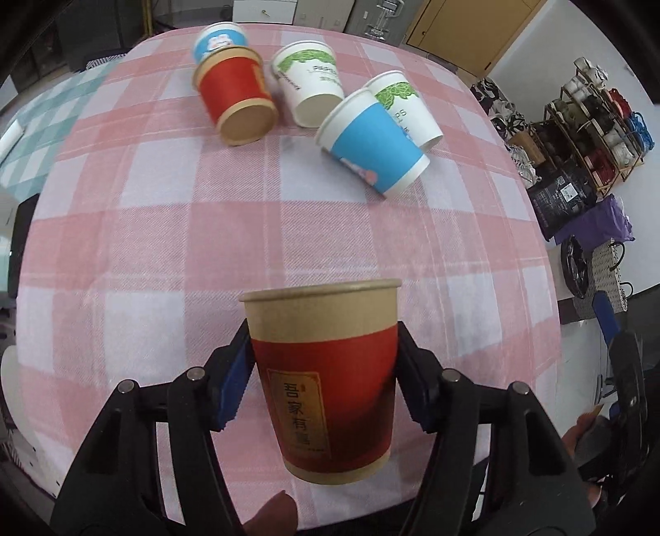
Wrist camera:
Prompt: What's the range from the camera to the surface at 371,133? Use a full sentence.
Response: From the lens, the surface at 371,133 is about 6.1 inches away.

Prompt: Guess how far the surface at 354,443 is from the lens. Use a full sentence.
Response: The camera's distance to the surface at 354,443 comes out to 3.2 inches.

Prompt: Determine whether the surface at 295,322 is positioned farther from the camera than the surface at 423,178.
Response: No.

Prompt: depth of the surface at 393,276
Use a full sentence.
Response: The estimated depth of the surface at 393,276 from the camera is 7.5 inches.

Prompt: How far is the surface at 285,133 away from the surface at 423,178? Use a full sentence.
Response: The segment joining the surface at 285,133 and the surface at 423,178 has a length of 5.6 inches.

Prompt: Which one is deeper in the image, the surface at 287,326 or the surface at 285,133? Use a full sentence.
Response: For the surface at 285,133 versus the surface at 287,326, the deeper object is the surface at 285,133.

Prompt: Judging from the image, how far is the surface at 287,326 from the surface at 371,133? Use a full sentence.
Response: The actual distance between the surface at 287,326 and the surface at 371,133 is close to 5.5 inches.

